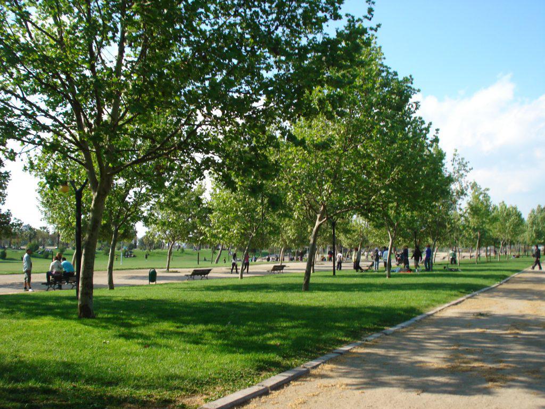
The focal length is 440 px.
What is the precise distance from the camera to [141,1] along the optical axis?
8.27 meters

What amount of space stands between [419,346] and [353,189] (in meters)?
9.62

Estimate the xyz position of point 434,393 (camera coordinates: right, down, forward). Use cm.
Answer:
(189, 220, 511)

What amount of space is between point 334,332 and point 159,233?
118 ft

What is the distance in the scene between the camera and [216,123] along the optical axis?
9531 millimetres

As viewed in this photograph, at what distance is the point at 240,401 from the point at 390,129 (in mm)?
13920

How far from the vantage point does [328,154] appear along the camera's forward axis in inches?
631

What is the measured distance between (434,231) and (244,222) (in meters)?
20.0

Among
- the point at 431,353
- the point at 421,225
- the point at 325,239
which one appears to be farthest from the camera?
the point at 325,239

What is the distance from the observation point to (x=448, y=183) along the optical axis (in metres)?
29.2

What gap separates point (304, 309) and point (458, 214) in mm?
31973

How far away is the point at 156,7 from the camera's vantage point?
26.3 ft

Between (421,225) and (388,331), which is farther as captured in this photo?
(421,225)

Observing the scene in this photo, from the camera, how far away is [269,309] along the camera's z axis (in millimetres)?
11242

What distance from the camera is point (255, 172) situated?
984cm

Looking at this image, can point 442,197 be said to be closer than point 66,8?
No

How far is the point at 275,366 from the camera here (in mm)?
6082

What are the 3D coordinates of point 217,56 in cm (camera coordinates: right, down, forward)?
(-105, -282, 835)

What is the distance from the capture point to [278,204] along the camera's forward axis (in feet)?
32.5

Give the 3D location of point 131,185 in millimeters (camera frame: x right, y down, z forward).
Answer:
(-5808, -777, 18000)

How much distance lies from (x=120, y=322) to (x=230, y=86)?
5286 mm

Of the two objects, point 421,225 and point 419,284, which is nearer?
point 419,284

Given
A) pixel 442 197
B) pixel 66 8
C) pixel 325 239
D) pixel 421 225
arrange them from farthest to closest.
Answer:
1. pixel 325 239
2. pixel 421 225
3. pixel 442 197
4. pixel 66 8
